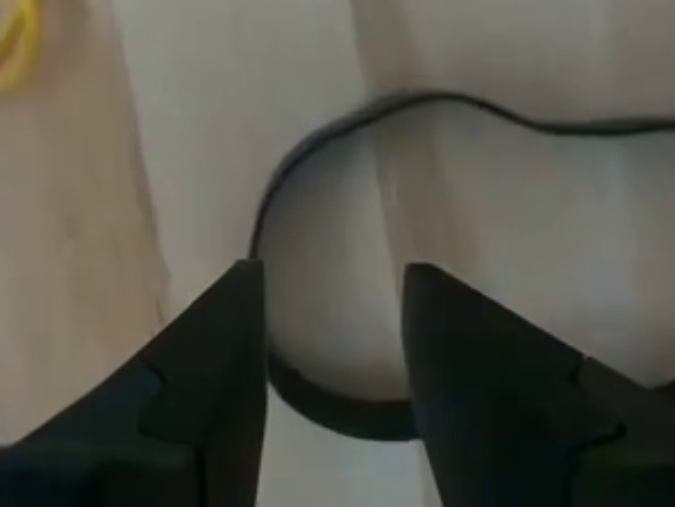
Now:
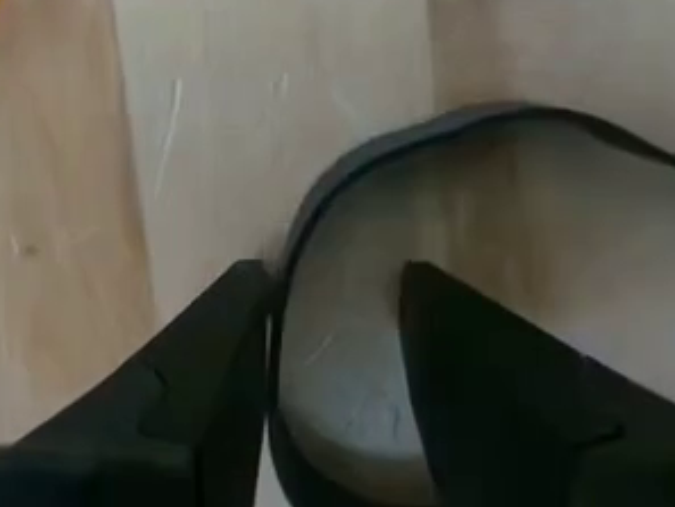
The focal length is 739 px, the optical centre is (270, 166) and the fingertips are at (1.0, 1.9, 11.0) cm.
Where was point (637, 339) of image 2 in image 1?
[533, 270]
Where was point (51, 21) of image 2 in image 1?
[75, 59]
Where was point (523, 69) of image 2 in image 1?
[429, 60]
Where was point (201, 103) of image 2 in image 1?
[192, 109]
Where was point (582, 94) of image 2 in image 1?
[474, 79]
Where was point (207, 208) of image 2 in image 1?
[200, 184]
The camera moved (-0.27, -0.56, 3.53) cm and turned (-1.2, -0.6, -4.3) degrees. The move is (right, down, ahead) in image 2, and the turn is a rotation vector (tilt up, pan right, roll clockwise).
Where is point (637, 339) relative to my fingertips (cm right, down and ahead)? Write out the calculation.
Same point in image 1: (533, 270)
Lens distortion: small
With the camera's turn undone = (533, 270) rotated by (1.2, 0.6, 4.3) degrees = (533, 274)
Disparity in x = 533 − 637 = -104 px
Pixels from centre = 533 − 270 = 263 px
Depth = (focal length × move right − pixels from centre × move ahead) ÷ disparity = (739 × (-0.27) − 263 × 3.53) ÷ (-104) = (-199.53 − 928.39) ÷ (-104) = -1127.92 ÷ (-104) = 10.8 cm
Right of the camera = (x − centre x) × depth ÷ focal length = (637 − 270) × 10.8 ÷ 739 = 5.4 cm
Down from the camera = (y − centre y) × depth ÷ focal length = (339 − 166) × 10.8 ÷ 739 = 2.5 cm
From the fingertips = (right, down, depth) − fingertips = (5.4, 2.5, 10.8) − (1.0, 1.9, 11.0) = (4.4, 0.6, -0.2) cm
Between the fingers? maybe
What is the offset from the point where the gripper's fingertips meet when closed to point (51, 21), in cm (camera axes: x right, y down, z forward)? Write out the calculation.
Same point in image 1: (75, 59)
Lens distortion: small
With the camera's turn undone = (75, 59) rotated by (1.2, 0.6, 4.3) degrees = (92, 29)
Disparity in x = 92 − 51 = 41 px
Pixels from centre = 92 − 270 = -178 px
Depth = (focal length × move right − pixels from centre × move ahead) ÷ disparity = (739 × (-0.27) − (-178) × 3.53) ÷ 41 = (-199.53 − (-628.34)) ÷ 41 = 428.81 ÷ 41 = 10.5 cm
Right of the camera = (x − centre x) × depth ÷ focal length = (51 − 270) × 10.5 ÷ 739 = -3.1 cm
Down from the camera = (y − centre y) × depth ÷ focal length = (21 − 166) × 10.5 ÷ 739 = -2.1 cm
From the fingertips = (right, down, depth) − fingertips = (-3.1, -2.1, 10.5) − (1.0, 1.9, 11.0) = (-4.1, -4.0, -0.5) cm
Between the fingers? no
